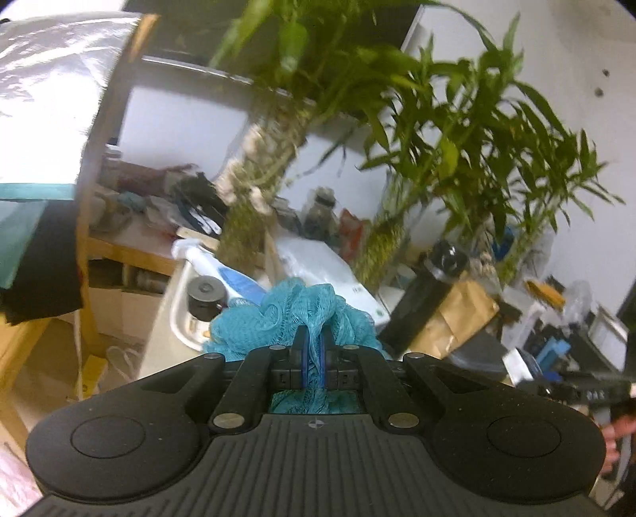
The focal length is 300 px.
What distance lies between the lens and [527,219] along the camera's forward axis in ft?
1.836

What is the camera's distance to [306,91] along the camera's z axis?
396mm

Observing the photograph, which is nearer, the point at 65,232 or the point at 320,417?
the point at 320,417

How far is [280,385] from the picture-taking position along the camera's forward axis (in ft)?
0.296

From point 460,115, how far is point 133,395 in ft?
1.767

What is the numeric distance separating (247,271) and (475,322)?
42.9 centimetres

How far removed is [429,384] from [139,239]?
76.9 cm

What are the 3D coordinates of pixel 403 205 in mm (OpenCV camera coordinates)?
(159, -108, 507)

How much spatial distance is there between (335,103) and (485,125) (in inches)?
13.37

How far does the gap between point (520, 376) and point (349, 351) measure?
0.258 metres

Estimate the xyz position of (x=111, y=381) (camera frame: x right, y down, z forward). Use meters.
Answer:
(-0.572, 0.326, 0.635)

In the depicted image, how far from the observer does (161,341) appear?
355 millimetres

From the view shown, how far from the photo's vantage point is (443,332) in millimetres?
519

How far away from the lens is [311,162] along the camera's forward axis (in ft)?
3.219

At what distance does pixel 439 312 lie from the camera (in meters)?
0.550

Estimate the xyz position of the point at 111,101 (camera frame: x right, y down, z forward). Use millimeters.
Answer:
(-343, -275, 351)

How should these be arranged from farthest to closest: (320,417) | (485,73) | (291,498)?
1. (485,73)
2. (320,417)
3. (291,498)

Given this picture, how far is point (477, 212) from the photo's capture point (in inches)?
23.75

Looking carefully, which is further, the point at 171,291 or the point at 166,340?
the point at 171,291

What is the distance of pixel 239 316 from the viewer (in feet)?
0.448

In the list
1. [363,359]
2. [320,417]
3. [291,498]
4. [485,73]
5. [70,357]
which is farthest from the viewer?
[70,357]

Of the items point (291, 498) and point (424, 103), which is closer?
point (291, 498)

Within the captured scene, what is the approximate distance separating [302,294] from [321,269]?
1.263 ft
